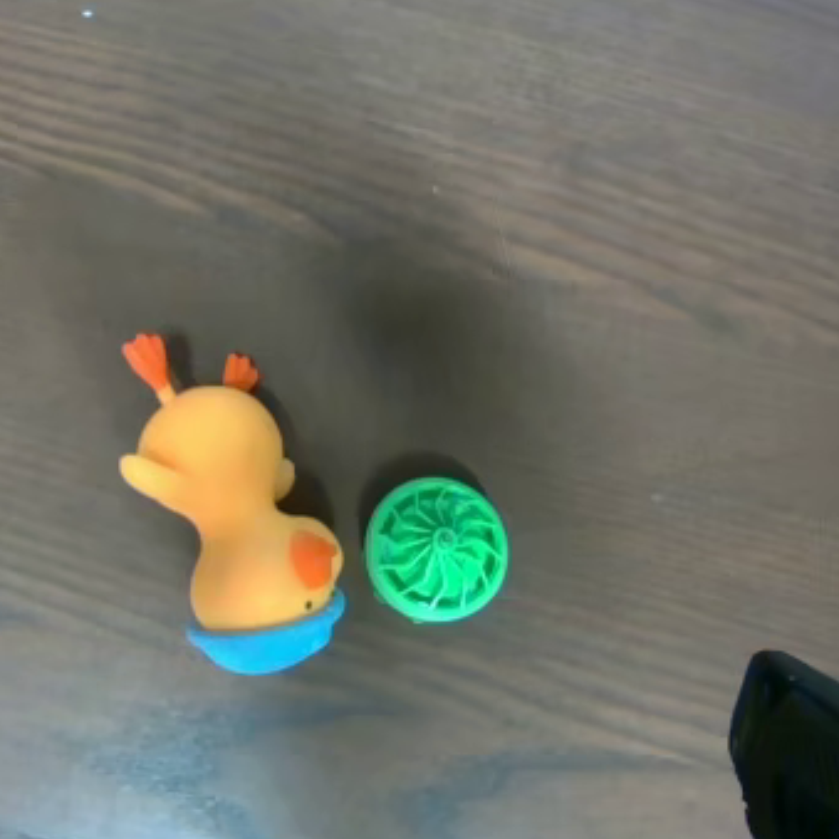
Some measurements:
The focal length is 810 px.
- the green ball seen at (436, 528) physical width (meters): 0.051
